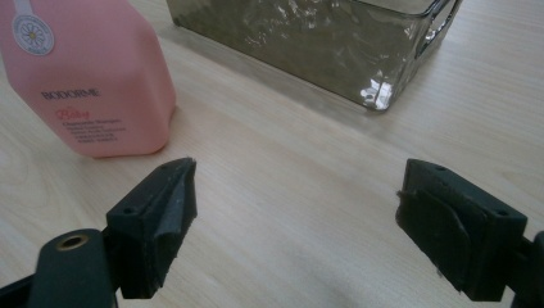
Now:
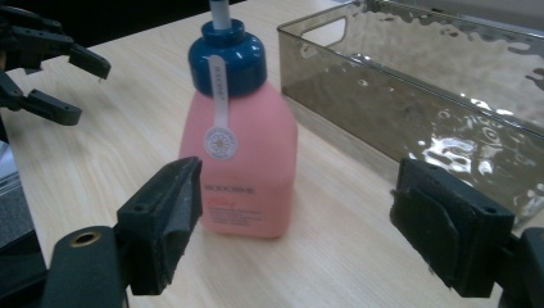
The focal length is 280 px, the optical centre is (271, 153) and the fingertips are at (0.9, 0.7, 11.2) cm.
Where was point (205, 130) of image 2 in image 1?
[11, 20]
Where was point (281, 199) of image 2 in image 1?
[137, 100]
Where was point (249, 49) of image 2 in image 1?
out of view
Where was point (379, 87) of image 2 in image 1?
out of view
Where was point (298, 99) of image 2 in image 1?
[190, 27]
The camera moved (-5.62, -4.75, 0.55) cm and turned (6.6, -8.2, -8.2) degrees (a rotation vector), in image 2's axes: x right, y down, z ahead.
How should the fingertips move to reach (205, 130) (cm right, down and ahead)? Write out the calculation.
Match in image 1: (11, 20)
Lens distortion: small
Without the rotation = (11, 20) rotated by (-6.6, 8.2, 8.2) degrees = (103, 41)
Parallax in x = 103 − 205 = -102 px
Pixels from centre = 103 − 271 = -168 px
Depth = (focal length × move right − pixels from centre × move ahead) ÷ parallax = (280 × (-5.62) − (-168) × 0.55) ÷ (-102) = (-1573.6 − (-92.4)) ÷ (-102) = -1481.2 ÷ (-102) = 14.5 cm
Right of the camera = (x − centre x) × depth ÷ focal length = (205 − 271) × 14.5 ÷ 280 = -3.4 cm
Down from the camera = (y − centre y) × depth ÷ focal length = (130 − 153) × 14.5 ÷ 280 = -1.2 cm
Offset = (right, down, depth) − fingertips = (-3.4, -1.2, 14.5) − (0.9, 0.7, 11.2) = (-4.3, -1.9, 3.3) cm
Between the fingers? no
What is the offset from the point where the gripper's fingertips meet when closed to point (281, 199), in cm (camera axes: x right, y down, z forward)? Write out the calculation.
Match in image 1: (137, 100)
Lens distortion: small
Without the rotation = (137, 100) rotated by (-6.6, 8.2, 8.2) degrees = (191, 120)
Parallax in x = 191 − 281 = -90 px
Pixels from centre = 191 − 271 = -80 px
Depth = (focal length × move right − pixels from centre × move ahead) ÷ parallax = (280 × (-5.62) − (-80) × 0.55) ÷ (-90) = (-1573.6 − (-44)) ÷ (-90) = -1529.6 ÷ (-90) = 17.0 cm
Right of the camera = (x − centre x) × depth ÷ focal length = (281 − 271) × 17.0 ÷ 280 = 0.6 cm
Down from the camera = (y − centre y) × depth ÷ focal length = (199 − 153) × 17.0 ÷ 280 = 2.8 cm
Offset = (right, down, depth) − fingertips = (0.6, 2.8, 17.0) − (0.9, 0.7, 11.2) = (-0.3, 2.1, 5.8) cm
Between the fingers? no
